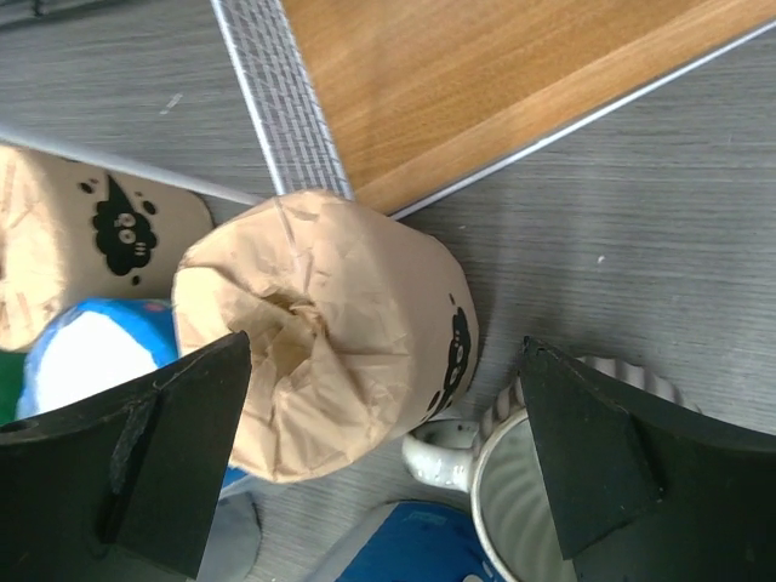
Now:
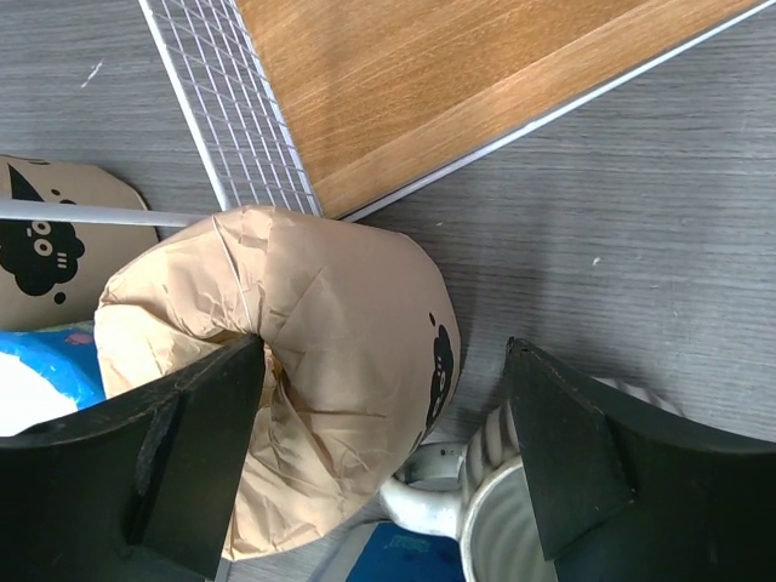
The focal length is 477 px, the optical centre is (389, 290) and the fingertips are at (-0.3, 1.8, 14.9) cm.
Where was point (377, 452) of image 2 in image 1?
[400, 387]
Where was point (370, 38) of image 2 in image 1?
[407, 70]
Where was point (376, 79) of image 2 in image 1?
[410, 103]
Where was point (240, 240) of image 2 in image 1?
[296, 215]
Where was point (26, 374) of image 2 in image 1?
[113, 329]
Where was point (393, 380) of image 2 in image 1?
[416, 327]
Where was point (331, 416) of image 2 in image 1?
[363, 355]
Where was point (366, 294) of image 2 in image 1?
[395, 262]
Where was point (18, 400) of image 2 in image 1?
[104, 352]
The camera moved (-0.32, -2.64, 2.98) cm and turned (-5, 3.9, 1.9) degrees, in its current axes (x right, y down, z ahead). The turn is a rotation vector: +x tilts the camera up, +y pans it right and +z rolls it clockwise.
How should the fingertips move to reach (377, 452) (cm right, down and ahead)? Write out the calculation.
Same point in image 1: (400, 387)
Lens distortion: small
With the camera's turn undone = (400, 387) rotated by (5, -3.9, -1.9) degrees = (370, 344)
Shift in y = 344 − 452 = -108 px
Pixels from centre = 344 − 290 = 54 px
Depth = (focal length × move down − pixels from centre × move ahead) ÷ shift = (477 × (-2.64) − 54 × 2.98) ÷ (-108) = (-1259.28 − 160.92) ÷ (-108) = -1420.2 ÷ (-108) = 13.2 cm
Right of the camera = (x − centre x) × depth ÷ focal length = (377 − 389) × 13.2 ÷ 477 = -0.3 cm
Down from the camera = (y − centre y) × depth ÷ focal length = (452 − 290) × 13.2 ÷ 477 = 4.5 cm
From the fingertips = (right, down, depth) − fingertips = (-0.3, 4.5, 13.2) − (-0.3, 1.8, 14.9) = (0.0, 2.7, -1.7) cm
Between the fingers? maybe
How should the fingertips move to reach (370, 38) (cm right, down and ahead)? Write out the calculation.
Same point in image 1: (407, 70)
Lens distortion: small
With the camera's turn undone = (407, 70) rotated by (5, -3.9, -1.9) degrees = (366, 17)
Shift in y = 17 − 38 = -21 px
Pixels from centre = 17 − 290 = -273 px
Depth = (focal length × move down − pixels from centre × move ahead) ÷ shift = (477 × (-2.64) − (-273) × 2.98) ÷ (-21) = (-1259.28 − (-813.54)) ÷ (-21) = -445.74 ÷ (-21) = 21.2 cm
Right of the camera = (x − centre x) × depth ÷ focal length = (370 − 389) × 21.2 ÷ 477 = -0.8 cm
Down from the camera = (y − centre y) × depth ÷ focal length = (38 − 290) × 21.2 ÷ 477 = -11.2 cm
From the fingertips = (right, down, depth) − fingertips = (-0.8, -11.2, 21.2) − (-0.3, 1.8, 14.9) = (-0.5, -13.0, 6.3) cm
Between the fingers? no
